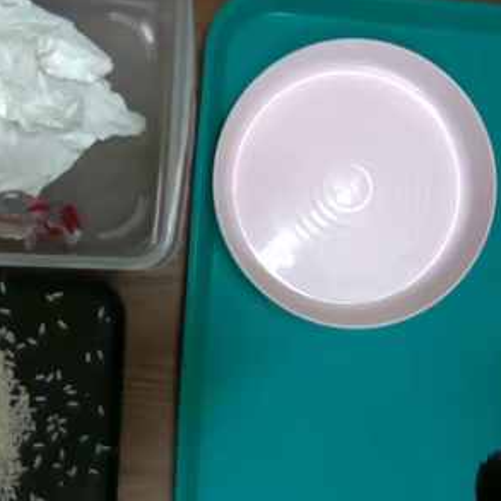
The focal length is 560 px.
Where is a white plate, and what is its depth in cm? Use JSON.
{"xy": [356, 158], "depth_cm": 37.7}
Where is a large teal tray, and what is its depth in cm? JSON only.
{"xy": [344, 423], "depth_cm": 38.2}
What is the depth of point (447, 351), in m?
0.387
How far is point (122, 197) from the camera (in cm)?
36.3
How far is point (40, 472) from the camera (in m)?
0.366
